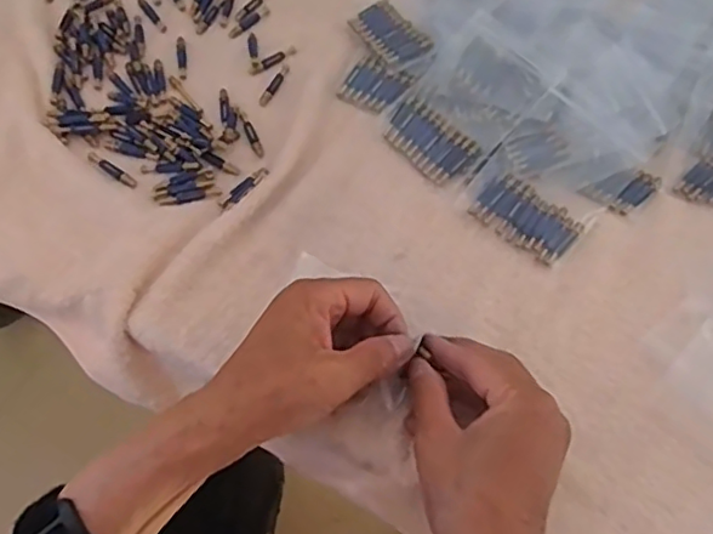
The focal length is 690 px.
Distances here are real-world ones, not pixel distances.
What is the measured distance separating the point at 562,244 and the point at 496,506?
19.6cm

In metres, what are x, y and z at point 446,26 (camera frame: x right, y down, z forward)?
(0.068, -0.180, 0.518)

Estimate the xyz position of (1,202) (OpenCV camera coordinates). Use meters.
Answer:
(-0.227, -0.042, 0.443)

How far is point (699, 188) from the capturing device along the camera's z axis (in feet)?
1.54

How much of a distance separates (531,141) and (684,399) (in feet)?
0.62

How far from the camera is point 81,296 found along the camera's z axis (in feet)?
1.36

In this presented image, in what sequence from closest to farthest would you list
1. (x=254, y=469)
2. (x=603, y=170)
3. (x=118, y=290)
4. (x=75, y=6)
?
1. (x=118, y=290)
2. (x=603, y=170)
3. (x=75, y=6)
4. (x=254, y=469)

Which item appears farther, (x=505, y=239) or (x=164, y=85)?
(x=164, y=85)

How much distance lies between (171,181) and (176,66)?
0.352 ft

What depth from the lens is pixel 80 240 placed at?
427mm

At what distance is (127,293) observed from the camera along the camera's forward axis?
41.1 centimetres

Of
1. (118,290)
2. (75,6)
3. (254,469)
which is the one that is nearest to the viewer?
(118,290)

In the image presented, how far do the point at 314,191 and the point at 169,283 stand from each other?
112 millimetres

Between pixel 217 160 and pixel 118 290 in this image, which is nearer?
pixel 118 290

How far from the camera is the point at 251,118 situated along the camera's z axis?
1.602ft

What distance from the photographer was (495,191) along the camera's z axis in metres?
0.46

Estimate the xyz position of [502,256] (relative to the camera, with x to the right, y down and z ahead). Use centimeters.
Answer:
(9.3, -0.7, 44.3)

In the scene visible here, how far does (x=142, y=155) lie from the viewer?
465 millimetres

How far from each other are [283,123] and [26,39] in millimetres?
205

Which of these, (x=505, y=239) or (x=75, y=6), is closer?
(x=505, y=239)

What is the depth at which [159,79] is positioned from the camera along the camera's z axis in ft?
1.64

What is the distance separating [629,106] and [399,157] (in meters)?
0.16

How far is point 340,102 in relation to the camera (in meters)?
0.50
